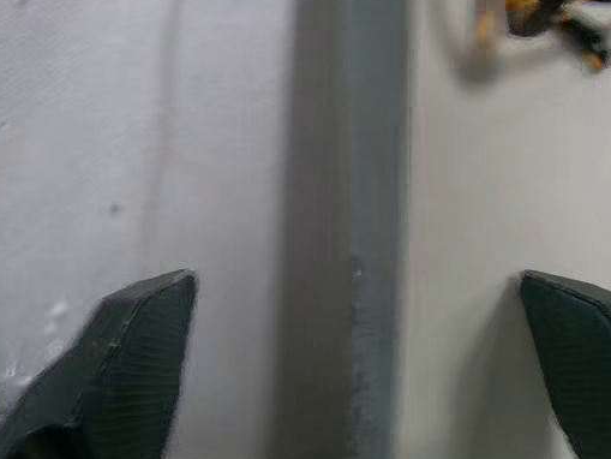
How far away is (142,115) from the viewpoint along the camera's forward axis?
0.422 ft

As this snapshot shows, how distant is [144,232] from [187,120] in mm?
31

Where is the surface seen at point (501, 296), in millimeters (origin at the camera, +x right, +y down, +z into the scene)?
(42, 14, 101)

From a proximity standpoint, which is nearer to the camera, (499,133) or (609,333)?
(609,333)

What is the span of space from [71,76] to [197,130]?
43 millimetres

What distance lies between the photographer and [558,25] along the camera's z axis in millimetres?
111

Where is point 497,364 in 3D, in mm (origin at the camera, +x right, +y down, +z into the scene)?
(40, 28, 97)

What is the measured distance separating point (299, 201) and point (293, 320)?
1.12 inches

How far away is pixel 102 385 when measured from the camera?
0.203ft

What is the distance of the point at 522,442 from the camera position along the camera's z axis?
0.304 feet

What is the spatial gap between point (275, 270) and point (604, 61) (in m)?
0.089

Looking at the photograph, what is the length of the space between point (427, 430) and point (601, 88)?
0.085m

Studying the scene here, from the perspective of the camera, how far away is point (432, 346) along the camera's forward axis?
0.330 ft

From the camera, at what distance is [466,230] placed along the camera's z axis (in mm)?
105

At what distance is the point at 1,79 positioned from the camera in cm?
13.9

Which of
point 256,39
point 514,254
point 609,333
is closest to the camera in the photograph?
point 609,333

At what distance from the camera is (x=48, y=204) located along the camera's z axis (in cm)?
12.7

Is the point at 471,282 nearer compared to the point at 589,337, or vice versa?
the point at 589,337

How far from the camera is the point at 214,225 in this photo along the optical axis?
11.8cm

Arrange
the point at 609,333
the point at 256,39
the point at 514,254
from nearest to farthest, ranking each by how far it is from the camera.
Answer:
the point at 609,333, the point at 514,254, the point at 256,39

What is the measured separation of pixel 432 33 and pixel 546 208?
5.1 centimetres

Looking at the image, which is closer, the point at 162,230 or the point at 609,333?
the point at 609,333

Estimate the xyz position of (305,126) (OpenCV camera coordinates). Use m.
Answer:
(0.000, -0.025, 0.118)
